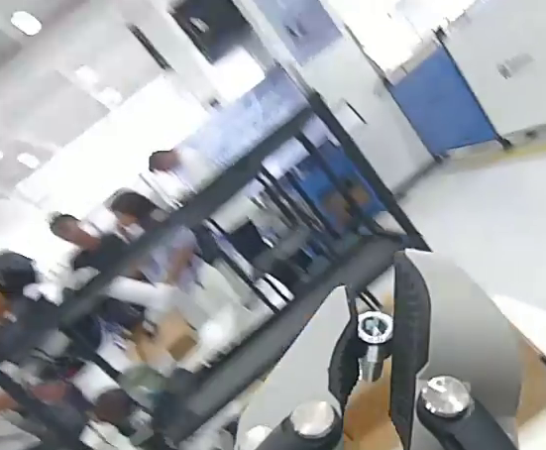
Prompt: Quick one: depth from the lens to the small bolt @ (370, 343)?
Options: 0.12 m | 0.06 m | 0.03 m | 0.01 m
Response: 0.12 m

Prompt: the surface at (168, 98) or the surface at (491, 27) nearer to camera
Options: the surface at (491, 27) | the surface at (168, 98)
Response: the surface at (491, 27)

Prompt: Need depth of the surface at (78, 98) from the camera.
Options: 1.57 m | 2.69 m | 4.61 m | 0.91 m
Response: 4.61 m

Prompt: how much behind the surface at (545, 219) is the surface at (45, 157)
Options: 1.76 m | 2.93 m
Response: 2.93 m

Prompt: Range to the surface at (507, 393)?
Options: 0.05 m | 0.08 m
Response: 0.08 m

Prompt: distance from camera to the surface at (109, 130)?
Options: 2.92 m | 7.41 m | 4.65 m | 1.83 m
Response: 4.65 m

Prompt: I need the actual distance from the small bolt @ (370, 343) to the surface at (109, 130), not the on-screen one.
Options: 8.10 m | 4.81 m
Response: 4.81 m

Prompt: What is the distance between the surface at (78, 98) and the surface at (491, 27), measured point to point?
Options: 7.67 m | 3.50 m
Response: 3.50 m

